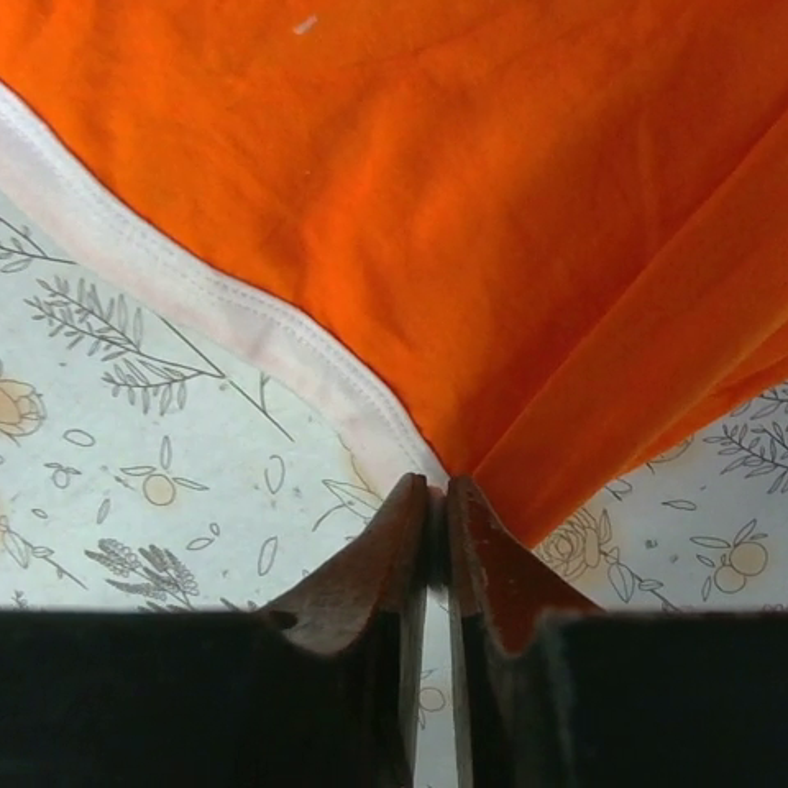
<question>How far ahead of the fingertips, along the approach axis, is the orange cloth located at x=600, y=204?</question>
<answer>51 millimeters</answer>
<question>How far laterally do the gripper fingers have to travel to be aligned with the orange cloth located at x=600, y=204?</question>
<answer>right by 36 millimeters</answer>
